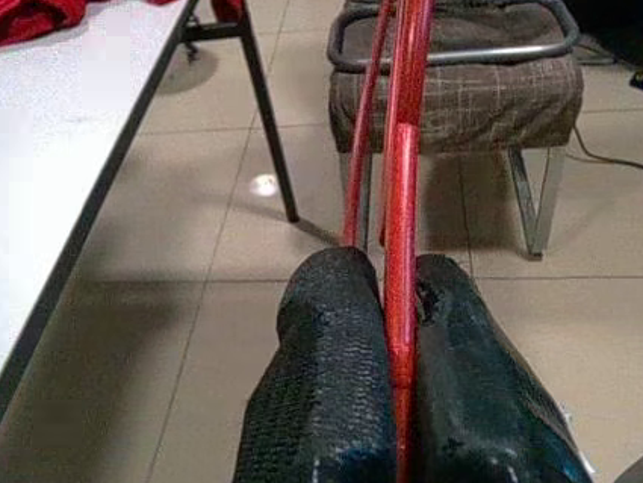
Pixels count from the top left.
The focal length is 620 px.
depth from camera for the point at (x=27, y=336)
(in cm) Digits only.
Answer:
34.7
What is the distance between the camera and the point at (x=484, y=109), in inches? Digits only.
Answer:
39.9
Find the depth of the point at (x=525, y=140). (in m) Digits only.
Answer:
1.066
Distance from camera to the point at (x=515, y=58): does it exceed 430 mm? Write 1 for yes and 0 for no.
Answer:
1
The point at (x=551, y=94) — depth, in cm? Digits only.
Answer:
99.4
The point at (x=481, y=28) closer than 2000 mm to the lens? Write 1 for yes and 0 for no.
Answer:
1
